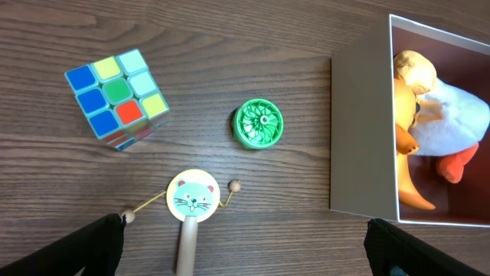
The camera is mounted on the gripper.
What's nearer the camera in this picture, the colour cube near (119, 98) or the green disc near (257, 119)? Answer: colour cube
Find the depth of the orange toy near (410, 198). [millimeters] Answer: 250
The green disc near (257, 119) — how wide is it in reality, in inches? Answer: 2.1
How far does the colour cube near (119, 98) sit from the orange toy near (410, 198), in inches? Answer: 11.2
